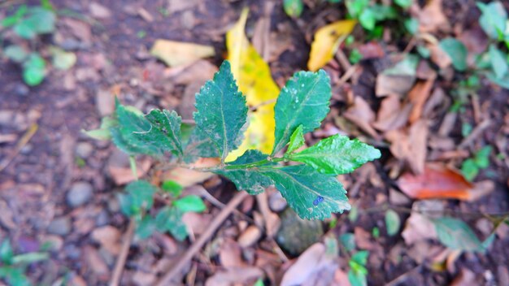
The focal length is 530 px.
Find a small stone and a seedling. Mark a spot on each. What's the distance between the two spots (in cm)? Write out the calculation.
Small stone: at (298, 232), depth ≈ 34.5 cm
Seedling: at (228, 136), depth ≈ 24.0 cm
Difference in the image plane ≈ 7.3 cm
Depth difference = 34.5 − 24.0 = 10.5 cm
Straight-line distance = √(difference in the image plane² + depth difference²) = √(7.3² + 10.5²) = 12.8 cm
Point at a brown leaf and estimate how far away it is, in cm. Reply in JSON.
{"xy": [436, 184], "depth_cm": 36.9}
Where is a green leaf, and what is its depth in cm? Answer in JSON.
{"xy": [222, 110], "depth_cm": 23.4}
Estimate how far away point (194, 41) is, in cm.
38.8
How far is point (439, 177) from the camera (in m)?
0.370
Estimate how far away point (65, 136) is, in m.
0.358
